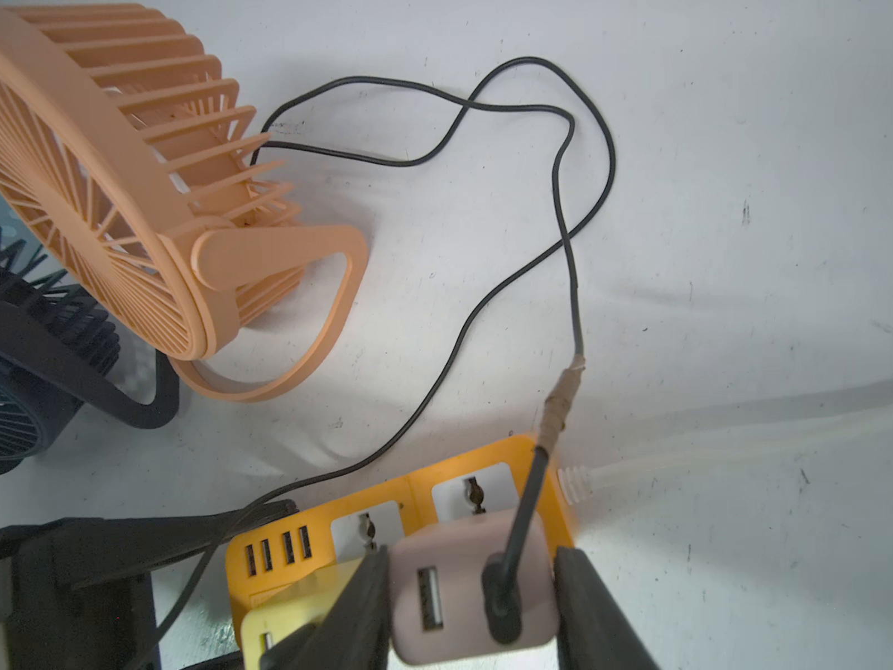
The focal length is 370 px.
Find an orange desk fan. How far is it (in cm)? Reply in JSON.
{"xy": [90, 101], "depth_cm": 11.9}
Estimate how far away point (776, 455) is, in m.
0.155
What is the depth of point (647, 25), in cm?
20.8
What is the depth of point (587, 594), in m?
0.067
